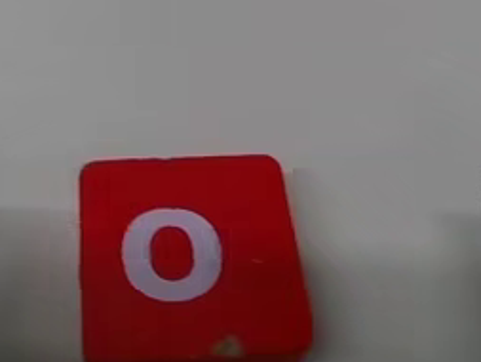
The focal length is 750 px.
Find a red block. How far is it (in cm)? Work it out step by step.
Position in the image: (191, 271)
Edge pixels: (80, 273), (298, 262)
Size in the image = sqrt((298 - 80)^2 + (273 - 262)^2) = 218 px
Real size ≈ 3.0 cm
Distance from the camera = focal length * real size / size in the image = 750 * 3.0 / 218 = 10.3 cm
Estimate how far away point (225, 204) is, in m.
0.11
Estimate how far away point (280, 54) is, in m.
0.14
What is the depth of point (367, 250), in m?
0.12
